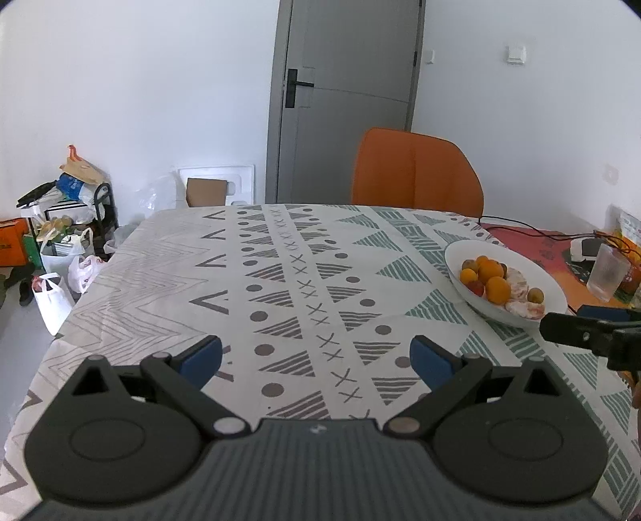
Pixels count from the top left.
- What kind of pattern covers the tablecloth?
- Geometric, with striped triangles, dots and zigzags
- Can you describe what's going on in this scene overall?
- A black gripper with blue pads faces a table covered in a patterned cloth, with a white dish of mixed fruit on the right. An orange chair stands on the far side in front of a grey door. Bags and other items are piled up against the white wall on the left.
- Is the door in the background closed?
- Yes, the grey door is closed.
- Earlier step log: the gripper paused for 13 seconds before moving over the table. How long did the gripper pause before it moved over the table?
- It paused for 13 seconds.
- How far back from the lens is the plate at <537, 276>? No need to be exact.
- 0.38 m
